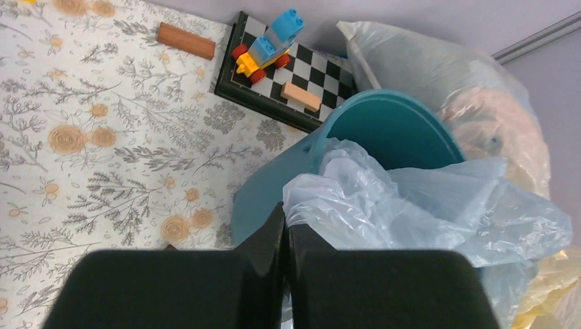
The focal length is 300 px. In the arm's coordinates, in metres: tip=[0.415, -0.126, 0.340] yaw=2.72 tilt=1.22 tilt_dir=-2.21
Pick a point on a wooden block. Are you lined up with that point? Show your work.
Wooden block: pixel (174, 37)
Going straight down, the gripper lands at: (171, 236)
Error right in the image ≈ -0.035 m
Error up in the image ≈ 0.312 m
Image right, in the arm's axes = (cos(yaw), sin(yaw)) = (cos(2.72), sin(2.72)) = (-0.912, 0.409)
Image up, in the arm's axes = (-sin(yaw), cos(yaw)) = (-0.409, -0.912)
Move = error right * image right + error up * image up = -0.035 * (-0.912, 0.409) + 0.312 * (-0.409, -0.912) = (-0.096, -0.299) m
Goal = tip + move = (0.415, -0.126) + (-0.096, -0.299) = (0.319, -0.425) m
Distance to move = sqrt((-0.096)^2 + (-0.299)^2) = 0.314 m
Lined up (within 0.02 m)? 0.314 >= 0.02, so no
